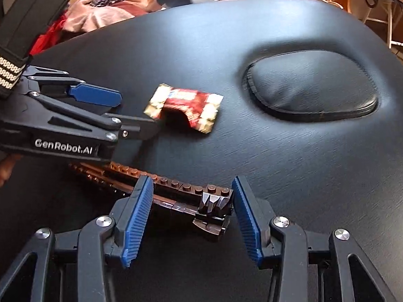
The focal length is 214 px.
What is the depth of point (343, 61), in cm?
20.8
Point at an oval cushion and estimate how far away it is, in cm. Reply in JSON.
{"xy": [312, 93], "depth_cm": 18.6}
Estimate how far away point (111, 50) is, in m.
0.33
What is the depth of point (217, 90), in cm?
21.2
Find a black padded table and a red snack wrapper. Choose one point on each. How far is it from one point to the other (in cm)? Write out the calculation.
Black padded table: at (295, 175), depth ~ 14.0 cm
Red snack wrapper: at (188, 107), depth ~ 18.1 cm
Gap in the image plane ~ 9.4 cm
Depth gap = 18.1 - 14.0 = 4.1 cm
Distance = sqrt(gap in the image plane**2 + depth gap**2) = sqrt(9.4**2 + 4.1**2) = 10.3 cm
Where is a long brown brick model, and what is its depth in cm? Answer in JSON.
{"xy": [184, 193], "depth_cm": 12.3}
